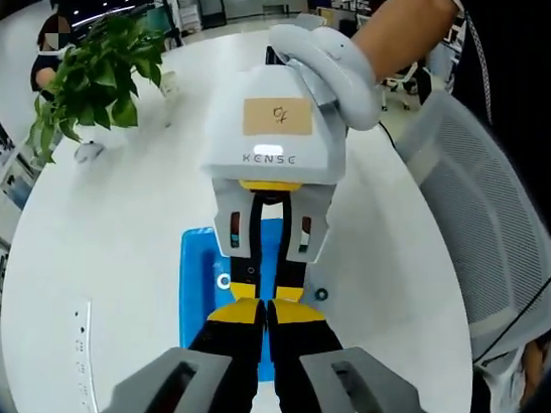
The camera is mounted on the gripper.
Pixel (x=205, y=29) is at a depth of 4.085m.
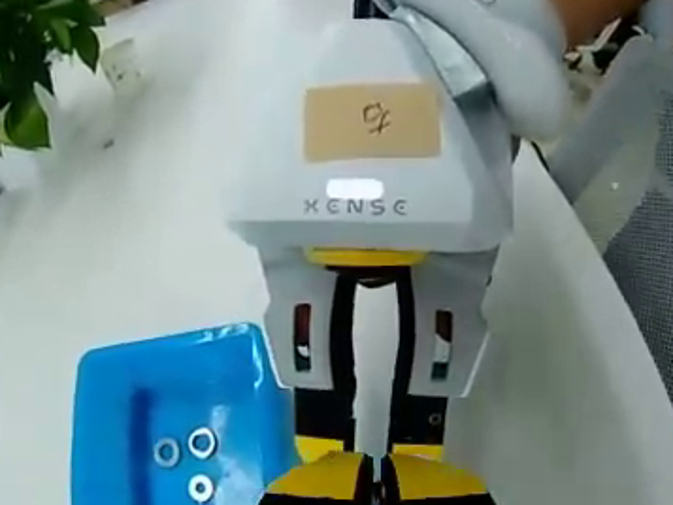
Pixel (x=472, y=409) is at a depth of 0.210m.
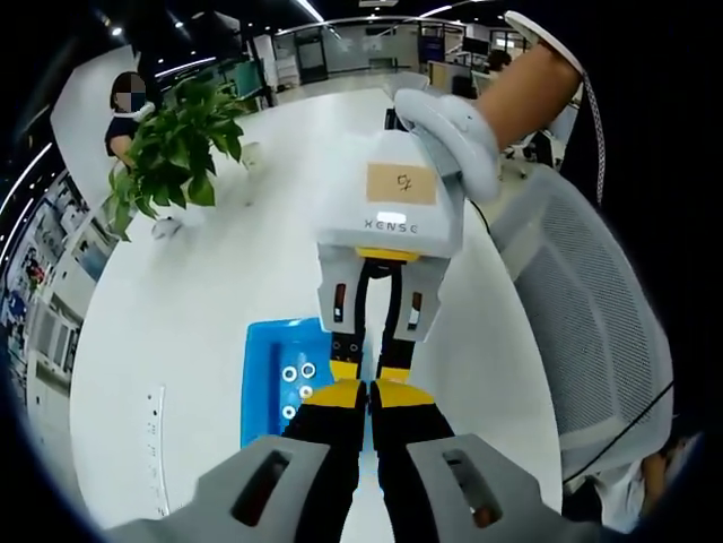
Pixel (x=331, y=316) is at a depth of 0.162m.
